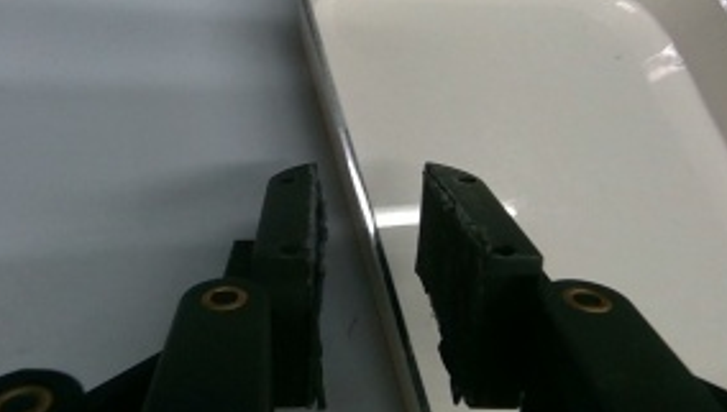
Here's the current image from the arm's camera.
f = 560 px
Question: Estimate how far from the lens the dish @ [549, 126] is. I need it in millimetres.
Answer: 165

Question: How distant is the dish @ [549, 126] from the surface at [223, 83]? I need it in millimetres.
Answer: 94

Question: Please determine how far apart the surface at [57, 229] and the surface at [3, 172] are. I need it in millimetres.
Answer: 15

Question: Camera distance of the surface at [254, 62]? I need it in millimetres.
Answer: 133

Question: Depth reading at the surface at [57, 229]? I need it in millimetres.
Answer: 102

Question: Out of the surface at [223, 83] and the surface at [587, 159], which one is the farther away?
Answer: surface at [587, 159]

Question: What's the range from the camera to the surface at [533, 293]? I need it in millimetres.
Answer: 74

